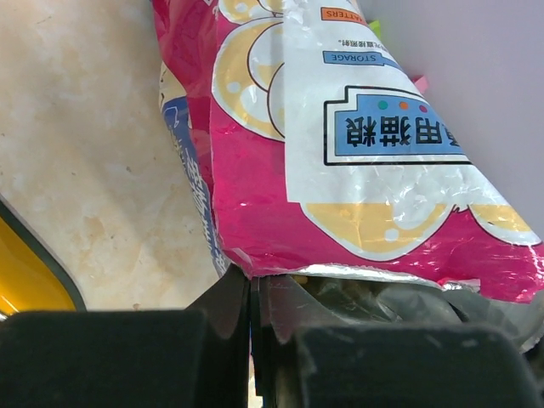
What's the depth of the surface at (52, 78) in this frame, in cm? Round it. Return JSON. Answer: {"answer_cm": 28}
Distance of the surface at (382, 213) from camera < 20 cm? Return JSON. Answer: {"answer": true}
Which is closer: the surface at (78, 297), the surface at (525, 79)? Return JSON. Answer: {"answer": "surface at (78, 297)"}
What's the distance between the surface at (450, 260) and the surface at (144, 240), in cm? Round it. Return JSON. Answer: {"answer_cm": 26}
